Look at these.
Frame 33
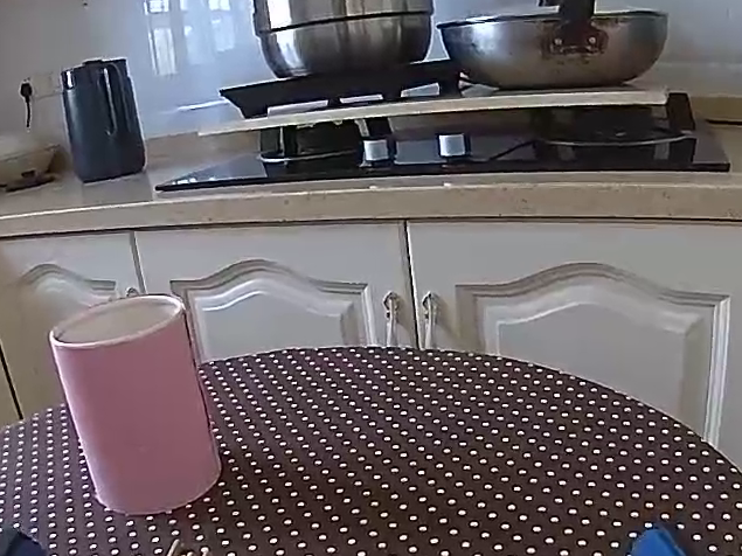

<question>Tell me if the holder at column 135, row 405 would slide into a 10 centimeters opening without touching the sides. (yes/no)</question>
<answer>Yes</answer>
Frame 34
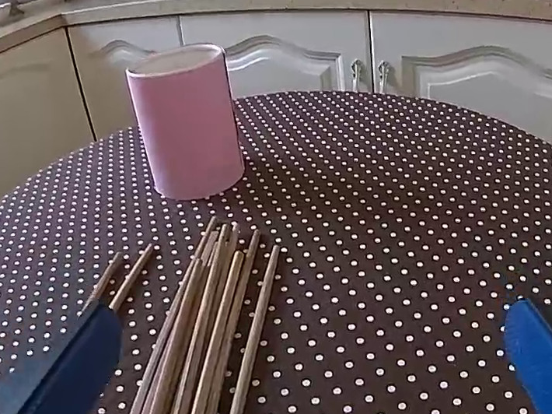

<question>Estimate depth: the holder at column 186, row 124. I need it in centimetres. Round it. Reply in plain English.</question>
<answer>Estimated at 36 centimeters.</answer>
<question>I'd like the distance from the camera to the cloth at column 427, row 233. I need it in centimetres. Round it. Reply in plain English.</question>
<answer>Maybe 32 centimeters.</answer>
